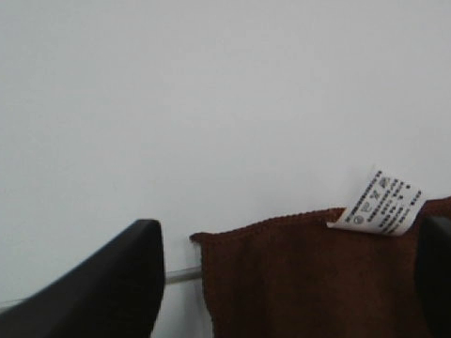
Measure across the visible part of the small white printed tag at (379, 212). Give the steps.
Actual size ≈ 2.4 cm
Edges: (361, 195), (402, 234)
Size in pixels = √((402 - 361)² + (234 - 195)²) = 57 px
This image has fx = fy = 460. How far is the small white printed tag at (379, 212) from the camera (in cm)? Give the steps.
Depth = focal length × actual size / size in pixels = 460 × 2.4 / 57 = 19.4 cm
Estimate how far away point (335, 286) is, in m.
0.175
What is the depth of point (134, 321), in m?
0.100
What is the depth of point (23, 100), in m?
0.235
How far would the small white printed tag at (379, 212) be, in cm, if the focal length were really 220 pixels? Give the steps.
Depth = focal length × actual size / size in pixels = 220 × 2.4 / 57 = 9.3 cm
